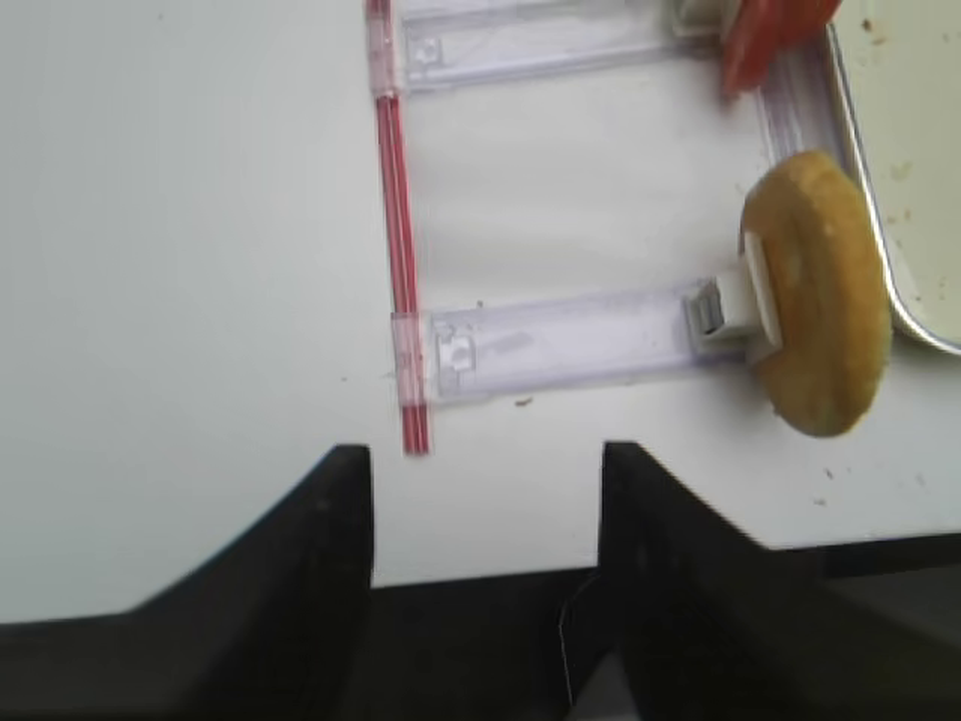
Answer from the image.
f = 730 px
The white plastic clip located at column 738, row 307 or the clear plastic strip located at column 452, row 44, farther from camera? the clear plastic strip
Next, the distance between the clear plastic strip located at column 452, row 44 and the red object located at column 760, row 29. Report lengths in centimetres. 13.0 cm
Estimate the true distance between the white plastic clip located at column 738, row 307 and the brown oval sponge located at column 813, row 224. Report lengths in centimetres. 4.6 cm
